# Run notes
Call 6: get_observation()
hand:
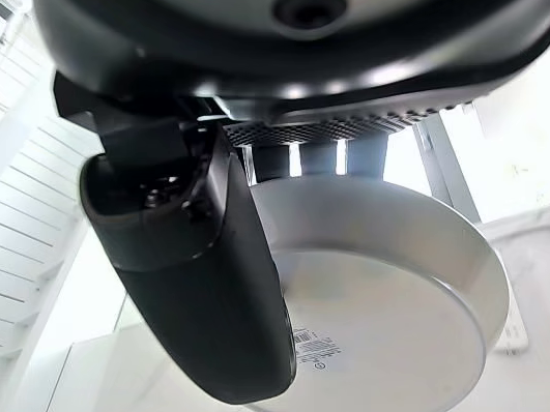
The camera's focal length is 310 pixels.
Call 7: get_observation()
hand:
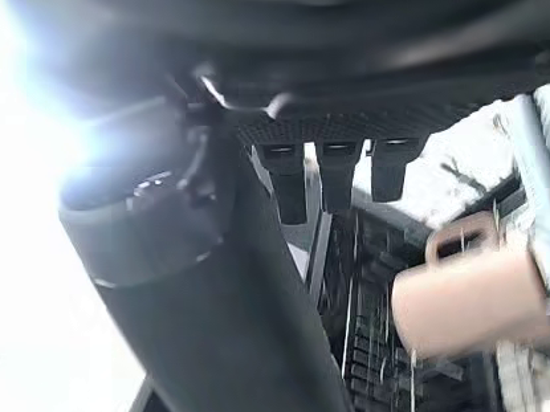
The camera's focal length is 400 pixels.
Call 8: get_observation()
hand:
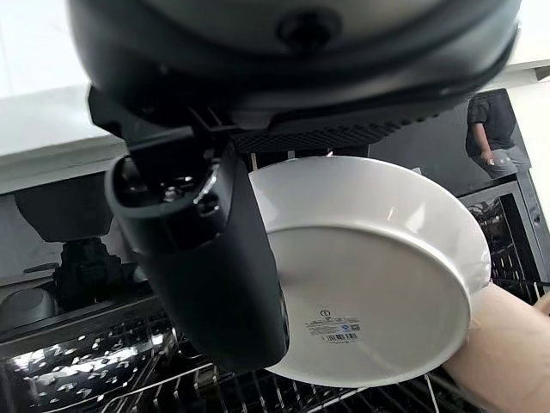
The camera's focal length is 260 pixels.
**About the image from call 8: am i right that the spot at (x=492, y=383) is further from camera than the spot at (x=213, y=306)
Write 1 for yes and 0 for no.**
1

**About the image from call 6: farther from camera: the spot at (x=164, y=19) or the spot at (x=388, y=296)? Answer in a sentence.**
As for the spot at (x=164, y=19) and the spot at (x=388, y=296), the farther away is the spot at (x=388, y=296).

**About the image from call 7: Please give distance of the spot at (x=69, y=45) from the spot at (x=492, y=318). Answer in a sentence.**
The real-world distance between the spot at (x=69, y=45) and the spot at (x=492, y=318) is approximately 34.9 centimeters.

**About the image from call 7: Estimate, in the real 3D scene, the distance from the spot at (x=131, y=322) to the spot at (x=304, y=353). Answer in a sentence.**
The Euclidean distance from the spot at (x=131, y=322) to the spot at (x=304, y=353) measures 3.3 centimeters.

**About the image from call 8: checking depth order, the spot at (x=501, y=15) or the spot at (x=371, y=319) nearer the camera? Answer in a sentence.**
Between the spot at (x=371, y=319) and the spot at (x=501, y=15), the nearer to the camera turns out to be the spot at (x=501, y=15).

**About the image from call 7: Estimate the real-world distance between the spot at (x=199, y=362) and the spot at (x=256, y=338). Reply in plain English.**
Straight-line distance, the spot at (x=199, y=362) to the spot at (x=256, y=338): 1.1 centimeters.

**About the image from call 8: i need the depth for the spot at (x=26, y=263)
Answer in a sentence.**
Relative to the camera, the spot at (x=26, y=263) sits at a depth of 20.3 centimeters.

